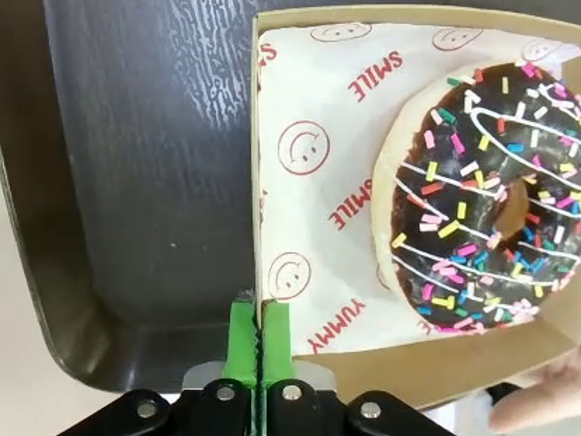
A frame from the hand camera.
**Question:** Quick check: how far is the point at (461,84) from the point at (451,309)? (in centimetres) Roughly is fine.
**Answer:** 7

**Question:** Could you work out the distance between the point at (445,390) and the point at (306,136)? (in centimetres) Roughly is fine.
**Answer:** 11

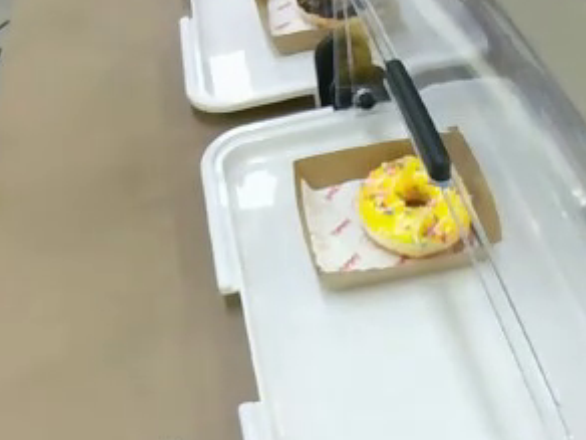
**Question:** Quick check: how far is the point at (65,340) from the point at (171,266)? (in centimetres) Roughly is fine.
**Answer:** 11

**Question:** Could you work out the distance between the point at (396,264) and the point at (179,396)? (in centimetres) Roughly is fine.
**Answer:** 19

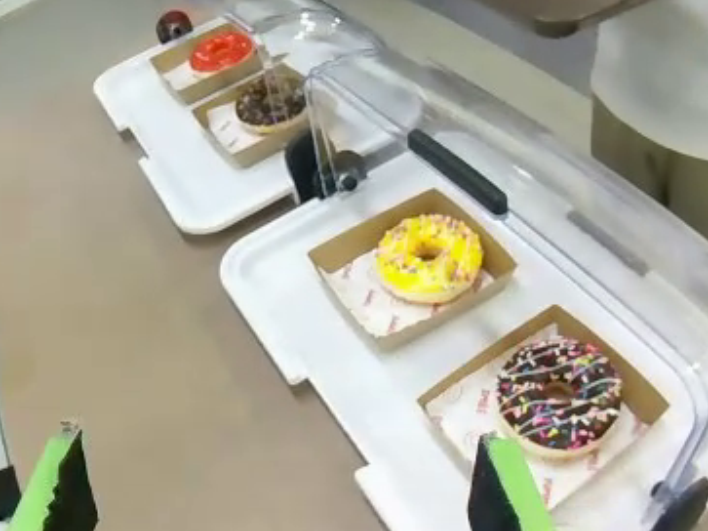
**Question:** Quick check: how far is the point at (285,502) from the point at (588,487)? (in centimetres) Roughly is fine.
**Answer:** 23

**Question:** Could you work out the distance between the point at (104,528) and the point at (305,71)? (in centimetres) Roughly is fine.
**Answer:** 43

